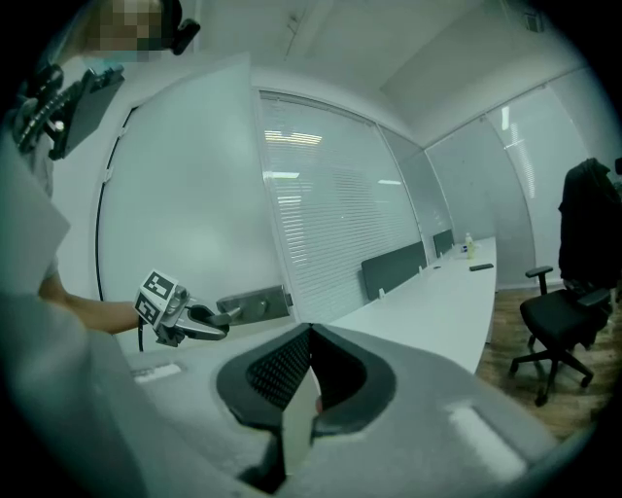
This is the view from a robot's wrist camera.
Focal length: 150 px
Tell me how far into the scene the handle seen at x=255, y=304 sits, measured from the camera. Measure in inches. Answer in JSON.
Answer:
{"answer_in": 12.0}
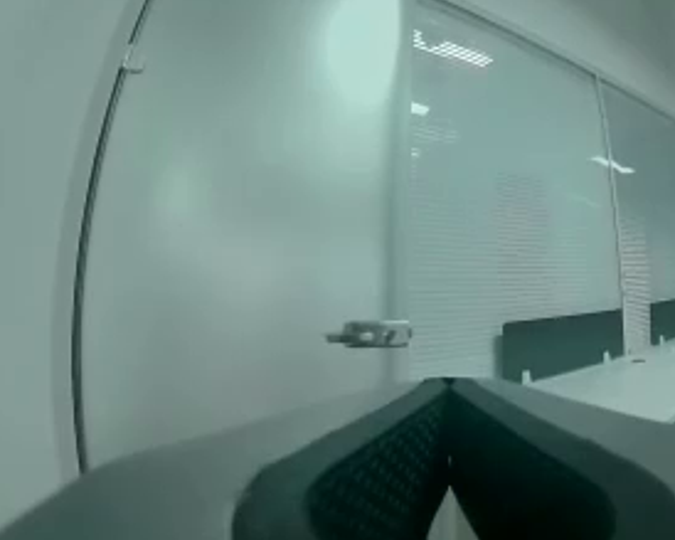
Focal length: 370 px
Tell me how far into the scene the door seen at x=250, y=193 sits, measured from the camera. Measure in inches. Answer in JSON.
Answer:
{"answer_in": 41.9}
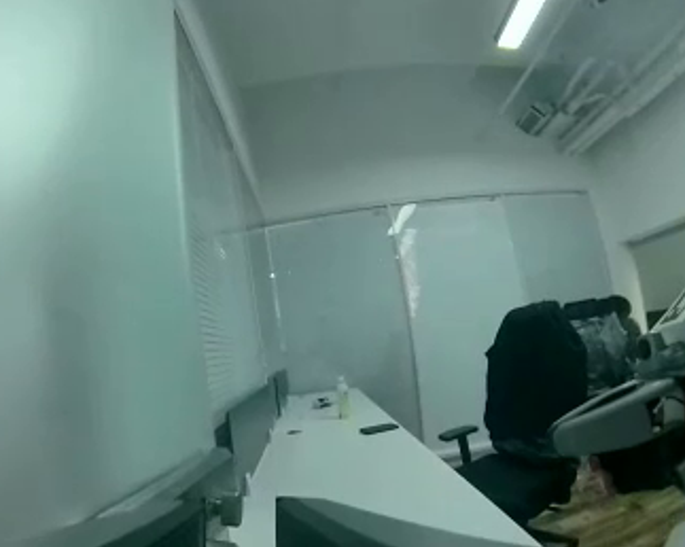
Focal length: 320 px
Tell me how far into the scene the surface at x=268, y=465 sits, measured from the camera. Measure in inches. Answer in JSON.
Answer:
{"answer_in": 34.2}
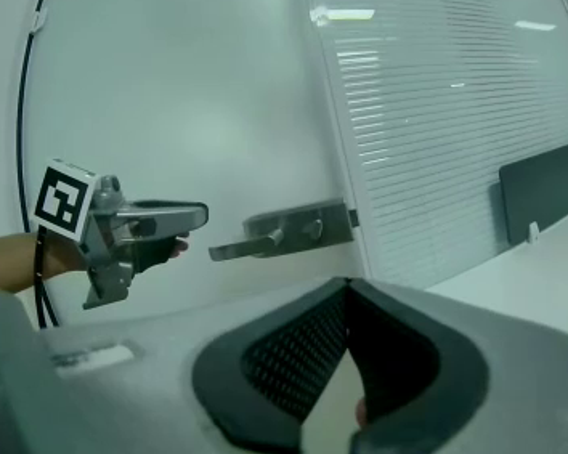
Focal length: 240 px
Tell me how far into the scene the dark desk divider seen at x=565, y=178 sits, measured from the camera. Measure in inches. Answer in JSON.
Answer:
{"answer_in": 16.7}
